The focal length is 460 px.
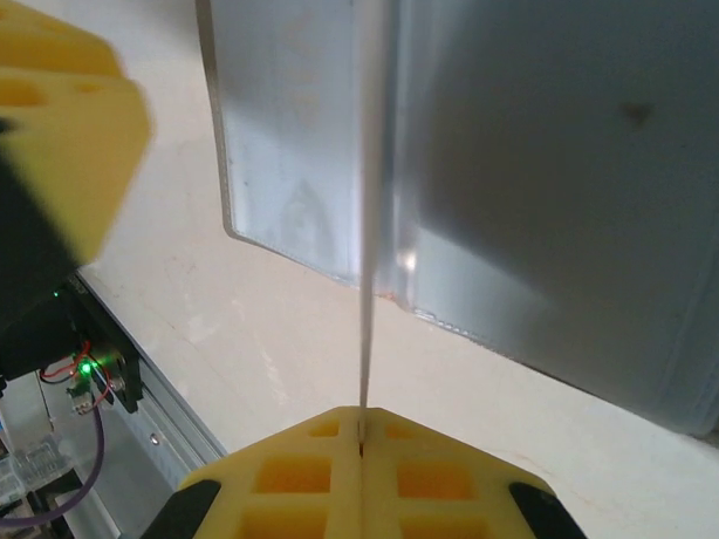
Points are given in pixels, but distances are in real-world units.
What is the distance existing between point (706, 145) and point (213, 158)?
0.151 metres

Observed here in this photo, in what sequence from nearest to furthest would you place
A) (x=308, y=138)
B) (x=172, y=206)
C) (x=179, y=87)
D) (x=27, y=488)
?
1. (x=308, y=138)
2. (x=179, y=87)
3. (x=172, y=206)
4. (x=27, y=488)

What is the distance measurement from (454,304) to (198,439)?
24.7 centimetres

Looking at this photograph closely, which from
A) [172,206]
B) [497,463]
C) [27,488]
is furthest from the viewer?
[27,488]

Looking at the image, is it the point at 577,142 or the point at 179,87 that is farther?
the point at 179,87

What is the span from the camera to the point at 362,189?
11.2 cm

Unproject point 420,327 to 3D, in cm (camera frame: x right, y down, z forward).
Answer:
(1.7, 1.6, 12.7)

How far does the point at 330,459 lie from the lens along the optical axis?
0.071 metres

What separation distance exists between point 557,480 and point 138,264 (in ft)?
0.788

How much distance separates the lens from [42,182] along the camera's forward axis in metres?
0.085

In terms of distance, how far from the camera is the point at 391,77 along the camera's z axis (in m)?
0.096

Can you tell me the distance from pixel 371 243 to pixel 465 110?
4.1 cm

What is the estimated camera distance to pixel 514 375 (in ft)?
0.364

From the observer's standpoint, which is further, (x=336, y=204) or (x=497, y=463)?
(x=336, y=204)

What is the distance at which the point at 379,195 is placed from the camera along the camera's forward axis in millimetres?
109

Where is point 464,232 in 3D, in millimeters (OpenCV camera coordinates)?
(22, -8, 96)

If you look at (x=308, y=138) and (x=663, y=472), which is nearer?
(x=663, y=472)

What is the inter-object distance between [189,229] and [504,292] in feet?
0.512

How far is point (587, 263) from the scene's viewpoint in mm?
82

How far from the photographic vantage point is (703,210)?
6.8 cm

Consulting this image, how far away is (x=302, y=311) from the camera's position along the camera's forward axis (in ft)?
0.539

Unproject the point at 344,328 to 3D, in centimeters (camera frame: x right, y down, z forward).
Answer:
(-0.5, 1.9, 15.1)

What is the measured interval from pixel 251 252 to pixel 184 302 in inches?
3.23
